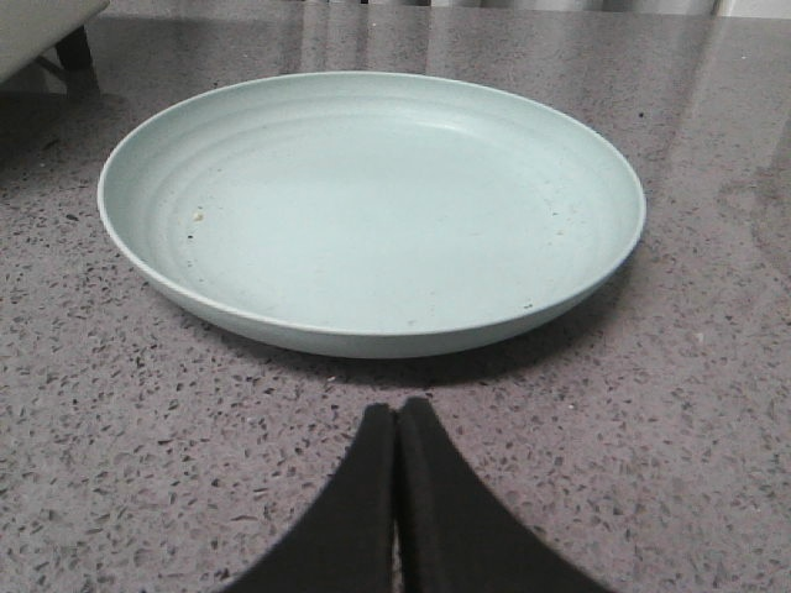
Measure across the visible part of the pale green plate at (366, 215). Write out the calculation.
Physical size ≈ 18.7 cm
Edge pixels: (101, 214), (644, 214)
Size in pixels = 644 − 101 = 543 px
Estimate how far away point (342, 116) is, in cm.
32.0
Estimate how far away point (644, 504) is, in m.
0.158
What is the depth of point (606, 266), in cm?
20.6
